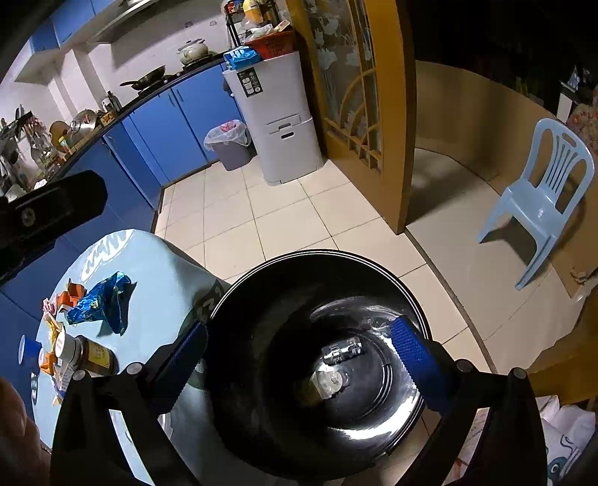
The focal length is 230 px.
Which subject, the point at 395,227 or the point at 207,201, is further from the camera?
the point at 207,201

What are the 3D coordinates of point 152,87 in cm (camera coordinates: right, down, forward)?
(-114.4, -129.7, 114.7)

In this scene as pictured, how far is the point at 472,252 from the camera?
0.727 meters

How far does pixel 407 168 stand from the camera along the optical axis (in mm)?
635

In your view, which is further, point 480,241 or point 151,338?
point 480,241

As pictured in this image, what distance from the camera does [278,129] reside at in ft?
3.371

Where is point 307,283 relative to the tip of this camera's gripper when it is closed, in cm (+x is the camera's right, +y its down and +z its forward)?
(0.8, -0.2, 13.4)

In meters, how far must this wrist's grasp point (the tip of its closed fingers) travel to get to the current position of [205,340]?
0.056

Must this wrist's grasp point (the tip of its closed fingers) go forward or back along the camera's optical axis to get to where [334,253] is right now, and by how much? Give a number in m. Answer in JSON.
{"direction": "forward", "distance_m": 0.092}

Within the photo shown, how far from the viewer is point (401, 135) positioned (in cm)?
56.0

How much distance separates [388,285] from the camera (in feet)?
0.652

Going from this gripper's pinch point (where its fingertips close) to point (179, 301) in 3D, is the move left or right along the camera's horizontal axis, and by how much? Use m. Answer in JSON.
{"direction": "left", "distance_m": 0.120}

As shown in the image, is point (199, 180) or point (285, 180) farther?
point (199, 180)

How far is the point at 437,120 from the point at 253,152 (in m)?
1.294

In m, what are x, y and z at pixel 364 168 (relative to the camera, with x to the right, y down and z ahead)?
(0.283, -0.370, 0.921)

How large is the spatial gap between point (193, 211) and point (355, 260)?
1.386 meters

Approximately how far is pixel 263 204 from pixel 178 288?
103.4 cm

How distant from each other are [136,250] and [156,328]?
0.149 metres

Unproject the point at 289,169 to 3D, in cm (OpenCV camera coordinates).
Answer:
(-5.5, -46.9, 122.3)

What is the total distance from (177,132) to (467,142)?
6.302 ft

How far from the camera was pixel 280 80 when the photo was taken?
822 millimetres

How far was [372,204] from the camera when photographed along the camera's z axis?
101.3cm

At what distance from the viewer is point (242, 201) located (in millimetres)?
1270

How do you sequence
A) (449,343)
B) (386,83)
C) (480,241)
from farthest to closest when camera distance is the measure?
(480,241), (449,343), (386,83)

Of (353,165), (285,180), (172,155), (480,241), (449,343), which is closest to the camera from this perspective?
(449,343)

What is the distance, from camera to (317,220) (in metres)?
1.046

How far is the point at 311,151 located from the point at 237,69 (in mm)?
608
